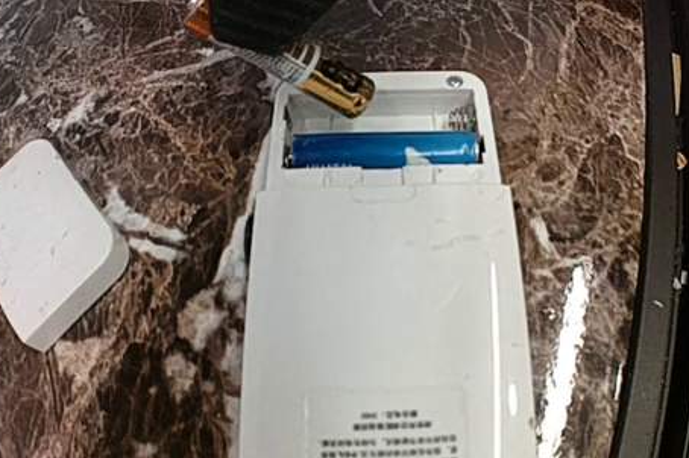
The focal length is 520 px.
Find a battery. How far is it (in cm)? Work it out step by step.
Position in the image: (415, 147)
Edges: (290, 150), (478, 150)
Size in pixels = 478 - 290 = 188 px
Real size ≈ 4.3 cm
Depth = focal length × real size / size in pixels = 520 × 4.3 / 188 = 11.9 cm
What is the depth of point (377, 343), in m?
0.095
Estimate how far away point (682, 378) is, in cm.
10.7
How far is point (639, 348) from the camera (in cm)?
10.9
